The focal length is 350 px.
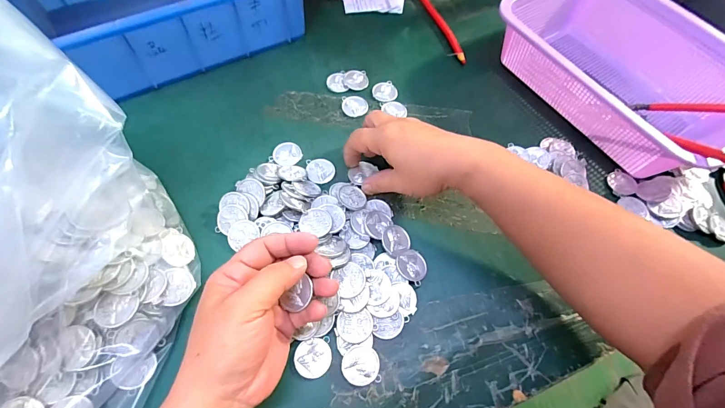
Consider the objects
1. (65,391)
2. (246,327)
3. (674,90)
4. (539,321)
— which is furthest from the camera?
(674,90)

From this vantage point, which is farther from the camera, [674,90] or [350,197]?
[674,90]

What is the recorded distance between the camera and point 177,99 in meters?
0.390

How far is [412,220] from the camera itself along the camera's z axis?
337mm

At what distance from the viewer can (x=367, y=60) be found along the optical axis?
0.430 m

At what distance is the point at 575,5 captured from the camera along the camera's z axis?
1.468 ft

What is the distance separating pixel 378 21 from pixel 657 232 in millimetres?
393

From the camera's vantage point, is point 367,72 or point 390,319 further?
point 367,72

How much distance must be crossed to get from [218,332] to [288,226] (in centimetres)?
13.2

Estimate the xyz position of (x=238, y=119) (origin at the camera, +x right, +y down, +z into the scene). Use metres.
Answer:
(-0.136, -0.093, 0.381)

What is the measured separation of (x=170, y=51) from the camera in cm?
37.2

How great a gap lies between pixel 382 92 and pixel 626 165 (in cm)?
27.5

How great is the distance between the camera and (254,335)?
0.659 feet

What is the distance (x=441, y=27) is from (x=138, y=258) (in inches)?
17.16

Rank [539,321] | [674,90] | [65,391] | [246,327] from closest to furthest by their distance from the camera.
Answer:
[246,327] → [65,391] → [539,321] → [674,90]

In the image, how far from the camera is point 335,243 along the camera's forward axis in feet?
1.005

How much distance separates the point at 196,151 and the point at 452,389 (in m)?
0.325

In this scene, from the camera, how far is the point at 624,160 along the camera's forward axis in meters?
0.365

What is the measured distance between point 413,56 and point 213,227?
1.030 feet

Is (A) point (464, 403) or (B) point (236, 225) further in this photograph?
(B) point (236, 225)

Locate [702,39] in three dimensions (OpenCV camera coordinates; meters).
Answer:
(0.377, -0.183, 0.384)

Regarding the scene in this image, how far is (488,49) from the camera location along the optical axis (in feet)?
1.474

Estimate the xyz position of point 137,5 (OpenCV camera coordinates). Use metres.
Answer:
(-0.314, -0.278, 0.483)
